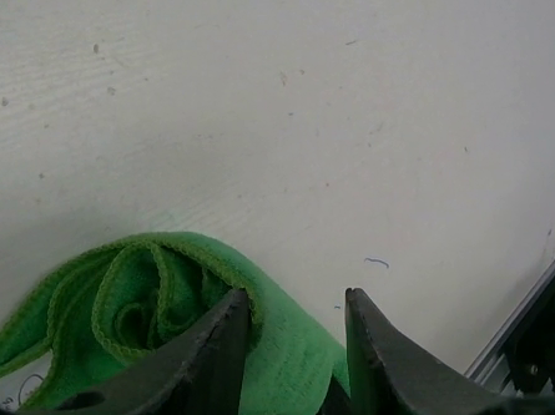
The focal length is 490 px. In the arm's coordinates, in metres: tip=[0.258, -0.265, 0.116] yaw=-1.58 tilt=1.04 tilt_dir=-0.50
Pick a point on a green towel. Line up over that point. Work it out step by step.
Green towel: pixel (135, 290)
Where the gripper would land: (213, 277)
Gap right in the image ~ -0.022 m
Gap up in the image ~ -0.006 m
Image right, in the arm's axes = (cos(yaw), sin(yaw)) = (cos(-1.58), sin(-1.58)) = (-0.009, -1.000)
Image up, in the arm's axes = (-sin(yaw), cos(yaw)) = (1.000, -0.009)
Move = gap right * image right + gap up * image up = -0.022 * (-0.009, -1.000) + (-0.006) * (1.000, -0.009) = (-0.006, 0.022) m
New position = tip + move = (0.258, -0.265) + (-0.006, 0.022) = (0.252, -0.243) m
Distance to move = sqrt((-0.006)**2 + 0.022**2) = 0.023 m
Lined up already (within 0.02 m)? 0.023 >= 0.02, so no
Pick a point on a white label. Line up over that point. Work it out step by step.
White label: pixel (10, 390)
Where the gripper would land: (213, 277)
Gap right in the image ~ -0.061 m
Gap up in the image ~ -0.046 m
Image right, in the arm's axes = (cos(yaw), sin(yaw)) = (cos(-1.58), sin(-1.58)) = (-0.009, -1.000)
Image up, in the arm's axes = (-sin(yaw), cos(yaw)) = (1.000, -0.009)
Move = gap right * image right + gap up * image up = -0.061 * (-0.009, -1.000) + (-0.046) * (1.000, -0.009) = (-0.045, 0.061) m
New position = tip + move = (0.258, -0.265) + (-0.045, 0.061) = (0.213, -0.204) m
Distance to move = sqrt((-0.045)**2 + 0.061**2) = 0.076 m
Lined up already (within 0.02 m)? 0.076 >= 0.02, so no
